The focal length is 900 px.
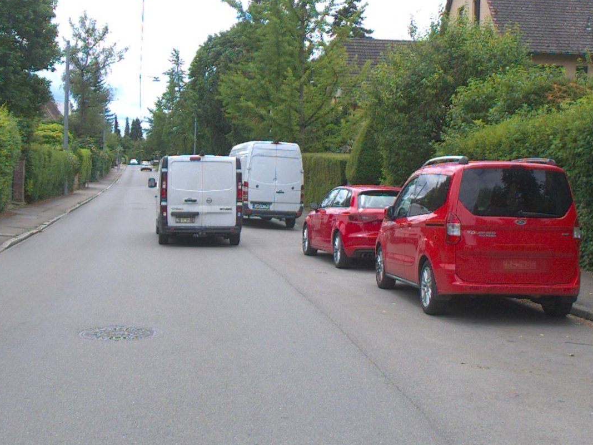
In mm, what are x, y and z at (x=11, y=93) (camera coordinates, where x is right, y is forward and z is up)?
(-11126, 34497, 4792)

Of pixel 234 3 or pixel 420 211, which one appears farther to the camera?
pixel 234 3

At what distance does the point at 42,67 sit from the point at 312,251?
22.0 metres

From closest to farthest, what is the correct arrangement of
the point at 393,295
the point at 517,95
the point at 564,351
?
the point at 564,351
the point at 393,295
the point at 517,95

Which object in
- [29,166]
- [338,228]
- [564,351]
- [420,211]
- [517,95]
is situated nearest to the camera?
[564,351]

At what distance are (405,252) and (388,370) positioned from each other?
4.59 metres

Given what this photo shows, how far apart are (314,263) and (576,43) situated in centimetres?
2099

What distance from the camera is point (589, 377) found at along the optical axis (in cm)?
715

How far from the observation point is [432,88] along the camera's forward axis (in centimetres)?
2457

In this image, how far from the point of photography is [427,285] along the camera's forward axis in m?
10.6

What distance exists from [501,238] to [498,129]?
8259 mm

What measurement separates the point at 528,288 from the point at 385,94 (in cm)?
1645

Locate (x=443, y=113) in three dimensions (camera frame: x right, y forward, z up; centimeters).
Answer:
(408, 2499, 290)

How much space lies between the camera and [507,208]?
9867 millimetres

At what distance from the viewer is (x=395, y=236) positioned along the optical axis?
12.2m

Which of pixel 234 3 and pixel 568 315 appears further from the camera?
pixel 234 3

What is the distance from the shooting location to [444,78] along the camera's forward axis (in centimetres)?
2446

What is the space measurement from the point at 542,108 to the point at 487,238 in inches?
290

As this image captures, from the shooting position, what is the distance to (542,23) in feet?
111

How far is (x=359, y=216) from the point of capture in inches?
605

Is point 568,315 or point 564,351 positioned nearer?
point 564,351

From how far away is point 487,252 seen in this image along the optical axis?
9.86m

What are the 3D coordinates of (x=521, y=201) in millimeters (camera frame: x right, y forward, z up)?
(2466, 9954, 218)
